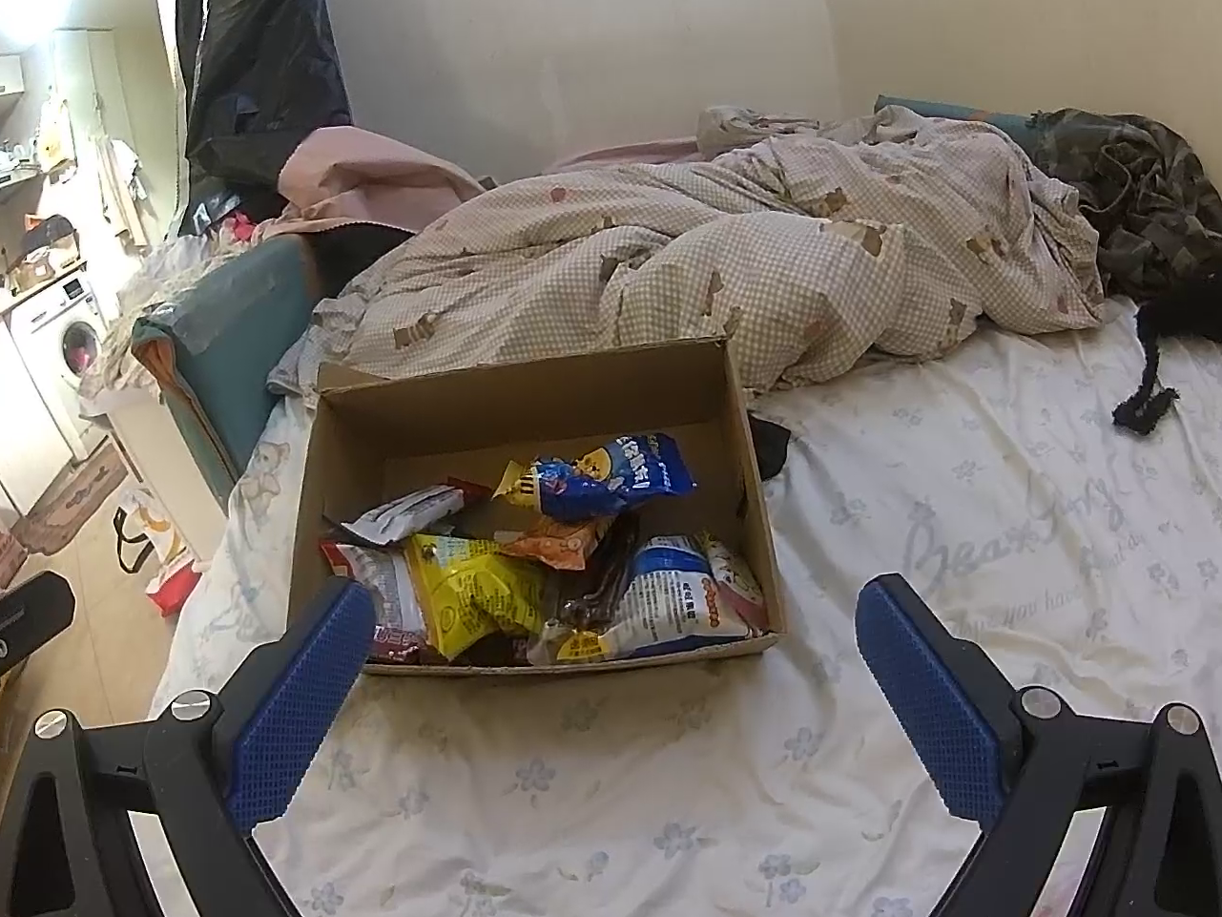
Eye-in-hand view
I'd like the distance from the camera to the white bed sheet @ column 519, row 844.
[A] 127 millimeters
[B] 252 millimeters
B

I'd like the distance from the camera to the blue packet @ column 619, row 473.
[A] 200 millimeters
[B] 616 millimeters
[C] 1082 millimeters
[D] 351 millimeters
D

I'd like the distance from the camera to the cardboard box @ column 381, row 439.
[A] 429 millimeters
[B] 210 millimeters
A

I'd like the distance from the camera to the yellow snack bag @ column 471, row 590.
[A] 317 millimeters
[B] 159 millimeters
A

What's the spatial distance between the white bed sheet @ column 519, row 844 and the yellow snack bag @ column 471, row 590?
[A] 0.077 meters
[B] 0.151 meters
B

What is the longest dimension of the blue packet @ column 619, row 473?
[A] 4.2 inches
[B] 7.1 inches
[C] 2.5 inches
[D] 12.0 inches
A

